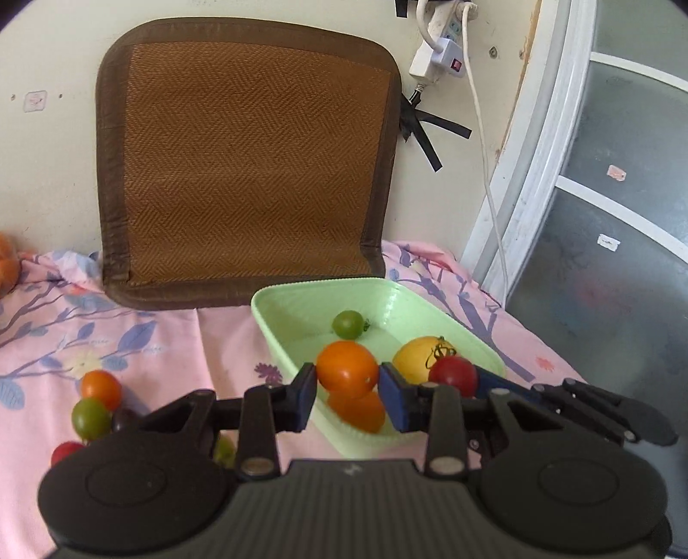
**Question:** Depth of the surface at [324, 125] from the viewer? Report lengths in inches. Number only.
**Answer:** 14.0

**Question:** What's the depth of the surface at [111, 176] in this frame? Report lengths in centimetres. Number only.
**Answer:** 26.9

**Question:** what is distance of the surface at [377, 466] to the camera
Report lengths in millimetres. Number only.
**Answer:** 59

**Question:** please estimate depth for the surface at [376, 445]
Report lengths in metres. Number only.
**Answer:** 0.157

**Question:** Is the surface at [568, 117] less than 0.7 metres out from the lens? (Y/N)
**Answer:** Y

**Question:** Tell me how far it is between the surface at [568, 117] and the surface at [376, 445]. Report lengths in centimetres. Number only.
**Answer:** 60.8

